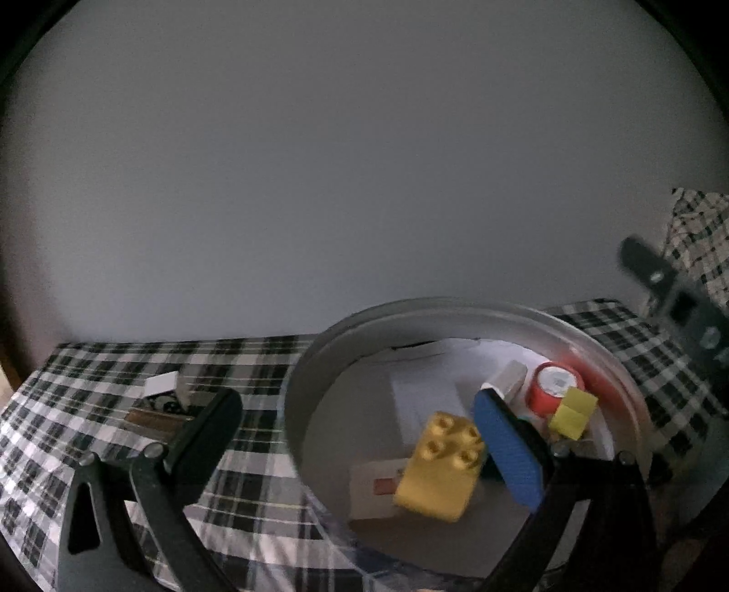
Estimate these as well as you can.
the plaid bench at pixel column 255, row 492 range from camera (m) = 0.16
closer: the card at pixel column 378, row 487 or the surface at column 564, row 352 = card at pixel column 378, row 487
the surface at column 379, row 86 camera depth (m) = 0.23
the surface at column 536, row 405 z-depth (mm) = 192
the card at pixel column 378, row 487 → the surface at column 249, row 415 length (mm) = 146
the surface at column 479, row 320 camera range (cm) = 28
